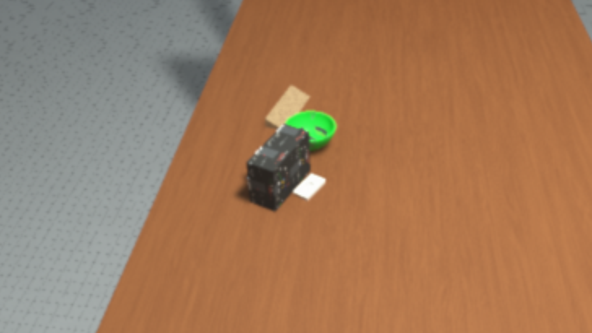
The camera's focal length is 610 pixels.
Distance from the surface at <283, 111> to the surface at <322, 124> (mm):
111
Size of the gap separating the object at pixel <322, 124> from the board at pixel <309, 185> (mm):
64
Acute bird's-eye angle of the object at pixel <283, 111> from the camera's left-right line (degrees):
68
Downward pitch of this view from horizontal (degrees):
39
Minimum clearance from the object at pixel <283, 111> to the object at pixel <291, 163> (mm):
111
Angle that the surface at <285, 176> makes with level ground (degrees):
90
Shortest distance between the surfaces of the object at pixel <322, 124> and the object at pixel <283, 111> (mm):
32
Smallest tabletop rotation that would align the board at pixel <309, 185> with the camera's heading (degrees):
35
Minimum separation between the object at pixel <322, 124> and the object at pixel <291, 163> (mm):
29
